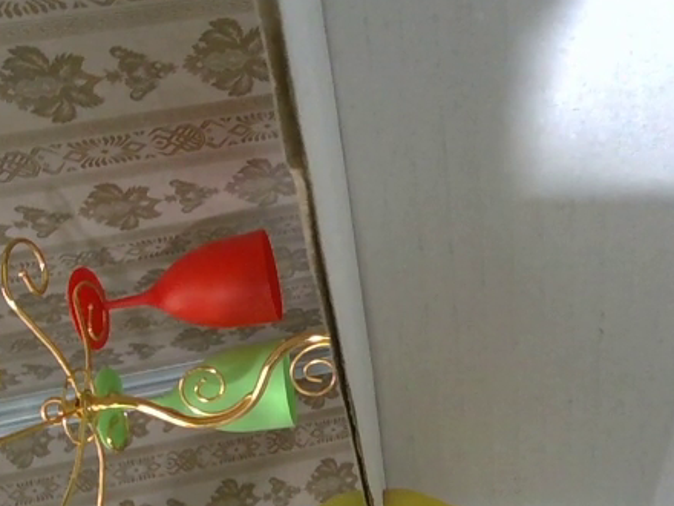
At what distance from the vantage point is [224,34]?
43.9 cm

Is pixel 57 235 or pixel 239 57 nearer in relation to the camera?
pixel 239 57

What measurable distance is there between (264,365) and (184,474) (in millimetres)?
437

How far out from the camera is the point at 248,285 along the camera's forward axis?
1.684ft

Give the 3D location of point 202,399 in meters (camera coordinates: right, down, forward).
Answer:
(-0.102, 0.112, 0.455)

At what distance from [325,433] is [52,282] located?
1.302 feet

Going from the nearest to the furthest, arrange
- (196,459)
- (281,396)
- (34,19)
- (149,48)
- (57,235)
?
1. (34,19)
2. (149,48)
3. (281,396)
4. (57,235)
5. (196,459)

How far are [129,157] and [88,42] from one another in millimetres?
112

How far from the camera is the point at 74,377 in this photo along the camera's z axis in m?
0.437

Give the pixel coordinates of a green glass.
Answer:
[224, 404]

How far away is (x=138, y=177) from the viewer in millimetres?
540

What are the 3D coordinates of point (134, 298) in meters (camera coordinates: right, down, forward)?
(-0.180, 0.041, 0.541)

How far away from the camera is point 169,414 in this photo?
1.476 ft

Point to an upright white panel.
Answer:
(538, 235)

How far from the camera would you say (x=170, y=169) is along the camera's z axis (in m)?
0.540

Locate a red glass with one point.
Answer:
[186, 289]

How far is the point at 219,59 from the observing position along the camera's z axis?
1.493 ft

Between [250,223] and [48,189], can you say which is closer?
[48,189]

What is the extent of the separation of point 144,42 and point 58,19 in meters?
0.054

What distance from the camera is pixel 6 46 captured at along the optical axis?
1.375 ft
